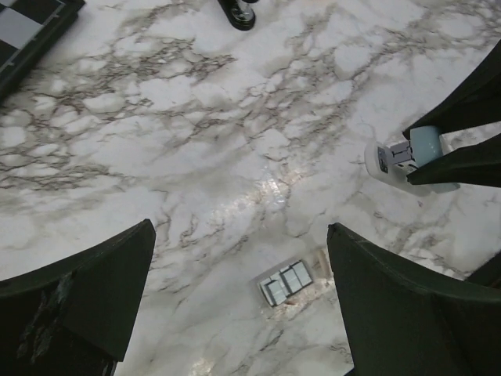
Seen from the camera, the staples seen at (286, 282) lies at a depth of 12.4 inches.
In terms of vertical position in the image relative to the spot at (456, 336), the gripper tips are further up.
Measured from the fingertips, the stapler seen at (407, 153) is 5.6 inches away.
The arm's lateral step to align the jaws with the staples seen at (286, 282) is 1.6 inches to the right.
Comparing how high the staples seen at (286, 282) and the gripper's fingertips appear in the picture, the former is lower.
